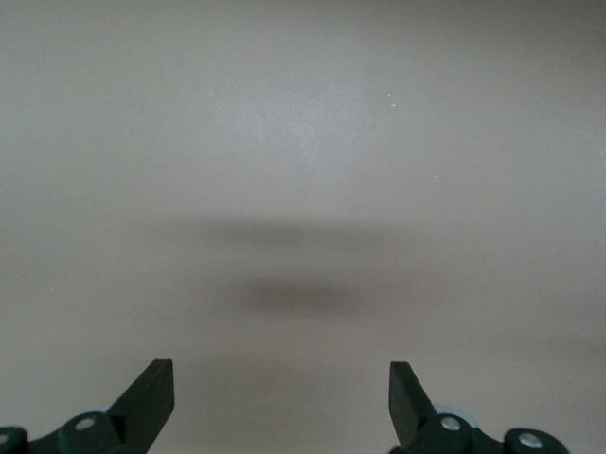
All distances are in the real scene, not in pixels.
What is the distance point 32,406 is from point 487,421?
640 mm

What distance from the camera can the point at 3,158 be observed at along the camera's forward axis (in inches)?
15.31

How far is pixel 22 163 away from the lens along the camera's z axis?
44.5 centimetres

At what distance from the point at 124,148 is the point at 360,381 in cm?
42.6

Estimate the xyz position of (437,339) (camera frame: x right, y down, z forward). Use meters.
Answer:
(0.176, 0.143, 0.488)

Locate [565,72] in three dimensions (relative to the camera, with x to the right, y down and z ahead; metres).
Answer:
(0.311, -0.191, 0.436)

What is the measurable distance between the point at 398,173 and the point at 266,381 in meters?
0.323

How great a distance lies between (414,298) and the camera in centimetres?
47.8

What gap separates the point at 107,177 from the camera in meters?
0.447

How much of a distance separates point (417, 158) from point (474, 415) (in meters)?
0.393

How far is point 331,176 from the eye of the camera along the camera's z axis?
0.452 metres

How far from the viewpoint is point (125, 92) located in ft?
1.417

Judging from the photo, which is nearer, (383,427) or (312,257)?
(312,257)

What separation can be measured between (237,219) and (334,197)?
124 mm

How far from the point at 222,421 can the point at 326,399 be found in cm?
14.7

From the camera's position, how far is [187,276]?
468 millimetres

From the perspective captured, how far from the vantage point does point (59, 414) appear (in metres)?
0.524

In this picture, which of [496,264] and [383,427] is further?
[383,427]

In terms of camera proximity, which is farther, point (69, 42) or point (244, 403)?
point (244, 403)

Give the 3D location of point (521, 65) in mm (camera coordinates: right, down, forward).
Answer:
(257, -198, 434)

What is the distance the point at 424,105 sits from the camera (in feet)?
1.440
